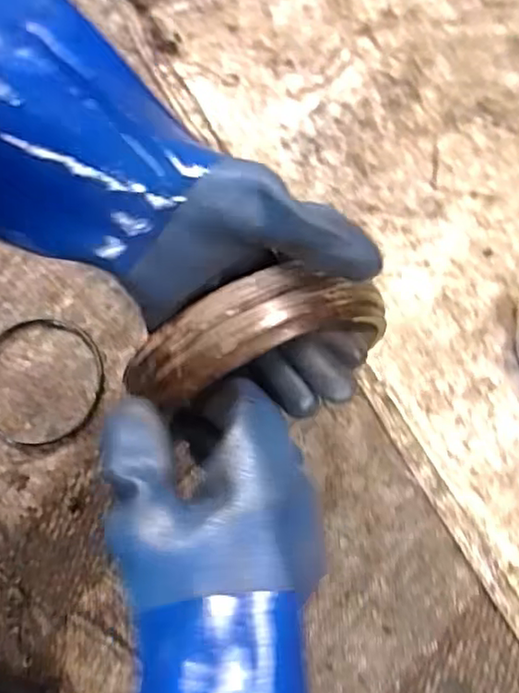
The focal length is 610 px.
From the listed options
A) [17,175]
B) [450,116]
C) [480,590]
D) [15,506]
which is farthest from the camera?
[450,116]

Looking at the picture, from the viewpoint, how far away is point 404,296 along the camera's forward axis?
21.05 inches

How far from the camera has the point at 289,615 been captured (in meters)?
0.226

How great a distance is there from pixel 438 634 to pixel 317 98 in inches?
18.94

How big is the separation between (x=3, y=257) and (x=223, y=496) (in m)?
0.416

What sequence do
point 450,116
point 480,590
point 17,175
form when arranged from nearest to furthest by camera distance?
1. point 17,175
2. point 480,590
3. point 450,116

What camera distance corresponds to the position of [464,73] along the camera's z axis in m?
0.588

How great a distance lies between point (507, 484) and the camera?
18.94 inches

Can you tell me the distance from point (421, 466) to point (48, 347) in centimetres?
33.5

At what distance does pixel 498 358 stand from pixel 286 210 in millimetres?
311

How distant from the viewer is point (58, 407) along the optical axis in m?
0.540

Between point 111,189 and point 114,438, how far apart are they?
0.109m

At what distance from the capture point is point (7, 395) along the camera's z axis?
54.8cm

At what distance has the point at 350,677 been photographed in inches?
17.91

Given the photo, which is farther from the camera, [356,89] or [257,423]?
[356,89]

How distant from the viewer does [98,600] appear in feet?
1.604

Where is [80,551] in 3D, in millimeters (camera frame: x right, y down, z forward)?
(-143, 167, 502)

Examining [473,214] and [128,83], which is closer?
[128,83]

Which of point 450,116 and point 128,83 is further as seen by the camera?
point 450,116

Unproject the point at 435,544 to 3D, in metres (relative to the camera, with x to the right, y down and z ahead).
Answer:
(0.142, 0.160, 0.473)

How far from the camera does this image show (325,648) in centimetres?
46.1

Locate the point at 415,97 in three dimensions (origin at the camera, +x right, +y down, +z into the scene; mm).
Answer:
(147, -230, 584)

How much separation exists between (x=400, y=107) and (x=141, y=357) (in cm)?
39.2
